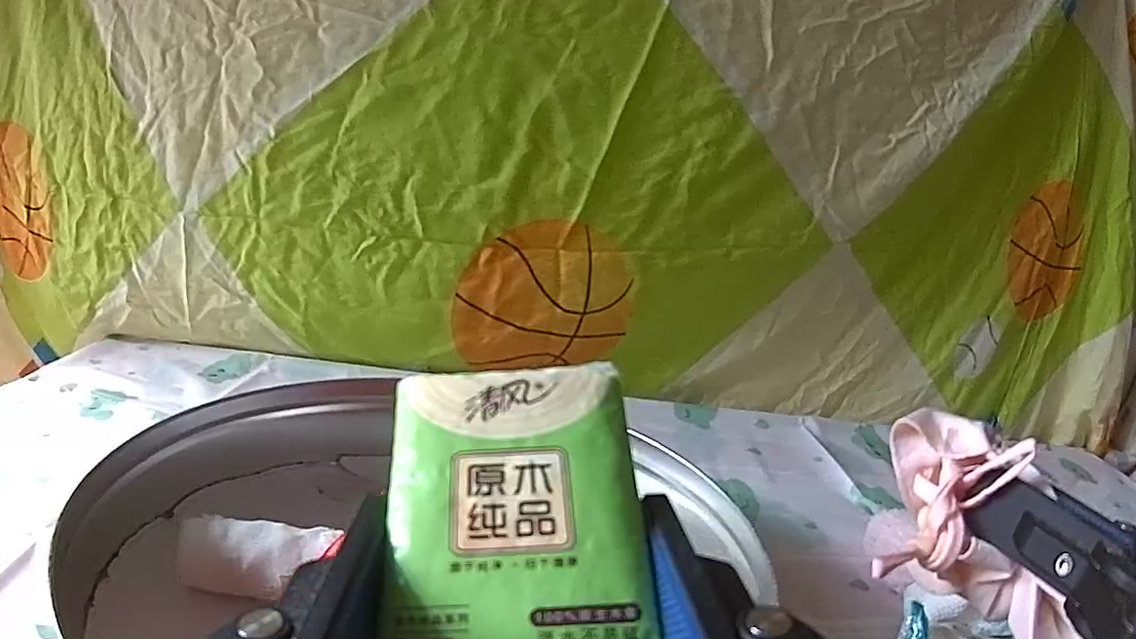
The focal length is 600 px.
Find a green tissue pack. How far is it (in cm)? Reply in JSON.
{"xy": [517, 578], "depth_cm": 9.7}
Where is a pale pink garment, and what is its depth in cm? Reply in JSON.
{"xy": [945, 459], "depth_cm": 12.8}
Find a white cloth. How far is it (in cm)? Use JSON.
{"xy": [225, 555], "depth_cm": 21.2}
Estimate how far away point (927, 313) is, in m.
0.486
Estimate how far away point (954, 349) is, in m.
0.490
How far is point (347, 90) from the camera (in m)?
0.419
